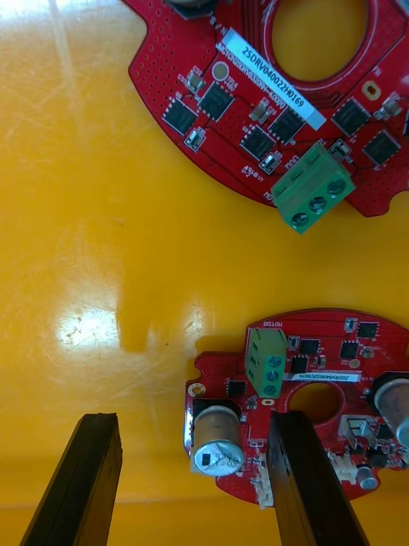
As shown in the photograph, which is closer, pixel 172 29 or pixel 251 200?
pixel 172 29

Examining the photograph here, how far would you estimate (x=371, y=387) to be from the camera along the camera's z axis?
0.116m

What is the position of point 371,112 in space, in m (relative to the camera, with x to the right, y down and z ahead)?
(0.038, -0.033, 0.072)

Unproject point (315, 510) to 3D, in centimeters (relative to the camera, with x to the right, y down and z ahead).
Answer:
(2.5, 5.1, 6.9)

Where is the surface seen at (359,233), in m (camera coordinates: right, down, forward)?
(0.046, -0.009, 0.094)

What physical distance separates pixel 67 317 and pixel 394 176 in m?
0.102

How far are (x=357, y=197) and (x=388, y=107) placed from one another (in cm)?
2.1

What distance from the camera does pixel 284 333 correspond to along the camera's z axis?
0.109m

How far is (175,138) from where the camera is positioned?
0.263 feet

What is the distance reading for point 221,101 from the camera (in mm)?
74

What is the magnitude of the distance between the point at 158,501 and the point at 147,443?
4.5 cm

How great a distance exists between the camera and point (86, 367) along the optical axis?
0.121 m

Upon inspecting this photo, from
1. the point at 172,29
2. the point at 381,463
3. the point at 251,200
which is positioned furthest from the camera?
the point at 381,463

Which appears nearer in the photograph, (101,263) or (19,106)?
(19,106)

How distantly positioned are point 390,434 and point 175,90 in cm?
13.5

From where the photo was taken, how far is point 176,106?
0.076 meters

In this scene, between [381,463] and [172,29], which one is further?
[381,463]

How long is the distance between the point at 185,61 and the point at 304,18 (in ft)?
0.084

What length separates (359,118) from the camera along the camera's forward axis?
0.073 m

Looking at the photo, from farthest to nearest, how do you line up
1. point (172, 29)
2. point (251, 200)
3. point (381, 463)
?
point (381, 463) → point (251, 200) → point (172, 29)

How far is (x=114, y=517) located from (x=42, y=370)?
0.308 ft

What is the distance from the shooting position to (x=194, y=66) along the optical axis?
0.071 meters

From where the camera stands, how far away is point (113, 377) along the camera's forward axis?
123 millimetres
